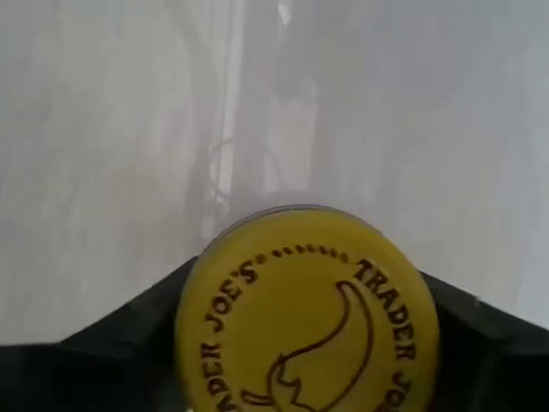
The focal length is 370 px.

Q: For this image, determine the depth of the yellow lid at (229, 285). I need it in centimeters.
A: ~6.8 centimeters
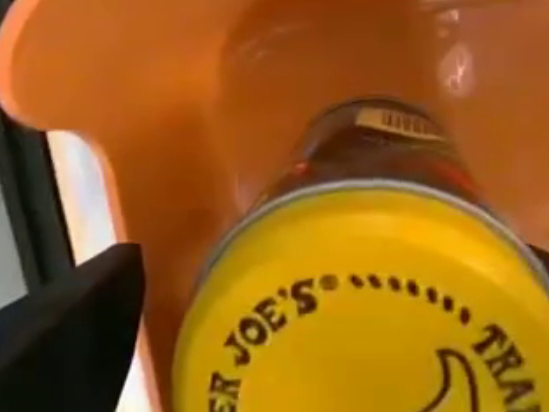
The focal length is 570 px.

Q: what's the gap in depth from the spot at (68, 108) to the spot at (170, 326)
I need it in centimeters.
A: ~3.4 centimeters
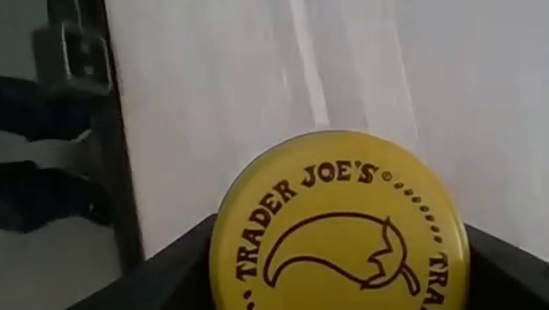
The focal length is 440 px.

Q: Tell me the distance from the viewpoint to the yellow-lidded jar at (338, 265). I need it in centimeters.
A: ~8.1 centimeters
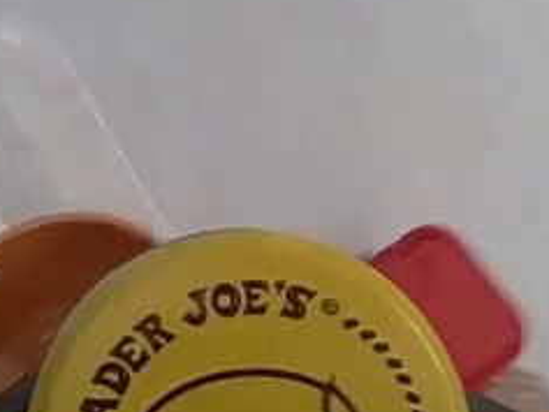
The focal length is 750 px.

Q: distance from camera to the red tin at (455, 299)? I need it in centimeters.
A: ~22.6 centimeters
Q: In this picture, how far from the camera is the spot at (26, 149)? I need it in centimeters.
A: ~29.7 centimeters
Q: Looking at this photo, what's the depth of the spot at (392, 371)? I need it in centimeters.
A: ~8.3 centimeters
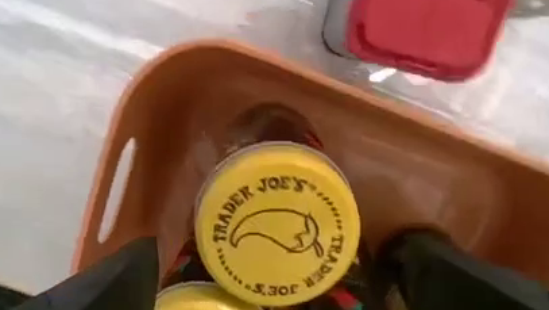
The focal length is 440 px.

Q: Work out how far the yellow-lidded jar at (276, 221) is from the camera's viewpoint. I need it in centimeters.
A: ~13.1 centimeters
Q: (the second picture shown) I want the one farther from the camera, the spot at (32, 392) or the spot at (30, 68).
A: The spot at (30, 68)
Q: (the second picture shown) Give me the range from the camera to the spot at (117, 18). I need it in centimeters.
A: ~11.0 centimeters
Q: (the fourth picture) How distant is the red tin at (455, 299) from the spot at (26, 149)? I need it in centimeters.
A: ~17.4 centimeters
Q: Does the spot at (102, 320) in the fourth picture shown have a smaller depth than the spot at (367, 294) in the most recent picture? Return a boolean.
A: True
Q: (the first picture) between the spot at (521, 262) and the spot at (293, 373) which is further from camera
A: The spot at (521, 262)
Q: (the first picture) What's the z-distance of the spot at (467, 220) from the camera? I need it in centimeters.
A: ~17.5 centimeters
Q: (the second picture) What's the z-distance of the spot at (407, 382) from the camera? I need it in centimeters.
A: ~6.7 centimeters
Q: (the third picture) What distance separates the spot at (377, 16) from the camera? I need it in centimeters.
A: ~30.1 centimeters
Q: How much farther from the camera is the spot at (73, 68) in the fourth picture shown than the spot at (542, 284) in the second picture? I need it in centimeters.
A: 23.9 centimeters
